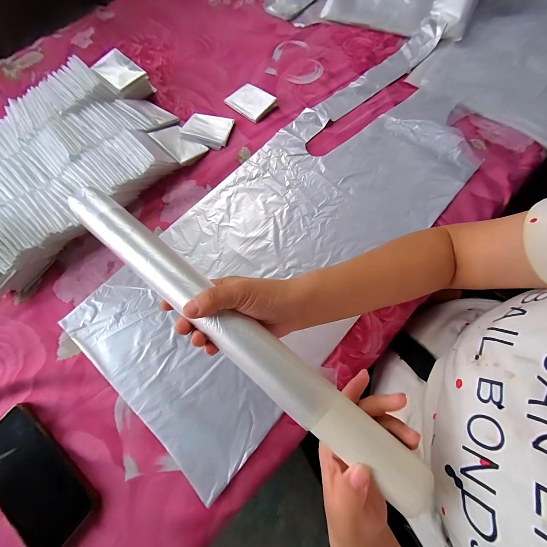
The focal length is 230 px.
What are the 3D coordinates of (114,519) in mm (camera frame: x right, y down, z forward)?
(-179, 278, 265)

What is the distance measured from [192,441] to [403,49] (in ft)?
2.552

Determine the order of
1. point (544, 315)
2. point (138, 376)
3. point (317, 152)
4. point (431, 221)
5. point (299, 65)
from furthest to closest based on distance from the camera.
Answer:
point (299, 65)
point (317, 152)
point (431, 221)
point (138, 376)
point (544, 315)

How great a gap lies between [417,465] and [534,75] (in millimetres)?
693

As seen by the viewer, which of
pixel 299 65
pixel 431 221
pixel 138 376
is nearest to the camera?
pixel 138 376

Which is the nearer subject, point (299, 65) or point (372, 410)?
point (372, 410)

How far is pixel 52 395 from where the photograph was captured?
0.984ft

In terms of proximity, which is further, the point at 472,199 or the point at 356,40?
the point at 356,40

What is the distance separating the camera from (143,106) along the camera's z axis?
0.424 m

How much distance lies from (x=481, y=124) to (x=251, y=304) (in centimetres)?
53.8

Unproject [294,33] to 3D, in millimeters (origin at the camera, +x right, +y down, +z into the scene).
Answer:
(44, -510, 498)

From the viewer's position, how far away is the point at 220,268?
349mm

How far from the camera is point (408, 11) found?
0.492m

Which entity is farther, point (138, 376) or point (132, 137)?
point (132, 137)

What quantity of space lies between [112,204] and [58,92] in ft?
1.077

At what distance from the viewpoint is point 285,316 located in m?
0.216

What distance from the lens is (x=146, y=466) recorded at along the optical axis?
0.278 meters

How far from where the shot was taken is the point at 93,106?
1.280 ft

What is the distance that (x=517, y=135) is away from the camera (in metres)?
0.413

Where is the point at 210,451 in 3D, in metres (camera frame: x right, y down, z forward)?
(-0.074, 0.212, 0.279)

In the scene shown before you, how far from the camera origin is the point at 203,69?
47.5cm

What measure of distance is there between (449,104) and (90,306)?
0.691 meters

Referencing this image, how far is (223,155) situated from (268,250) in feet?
0.658
